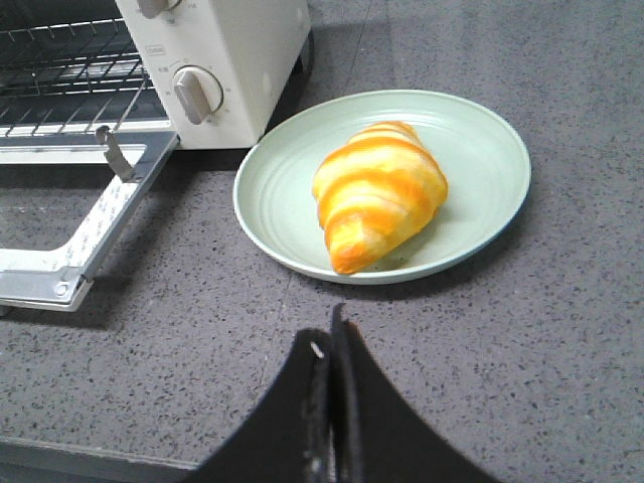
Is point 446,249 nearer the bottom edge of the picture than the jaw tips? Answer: No.
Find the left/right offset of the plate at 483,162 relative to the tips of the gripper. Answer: Close to 11.0 cm right.
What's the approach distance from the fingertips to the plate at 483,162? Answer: Around 24.4 cm to go.
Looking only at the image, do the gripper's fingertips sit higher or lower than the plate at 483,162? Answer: The gripper's fingertips are lower in the image.
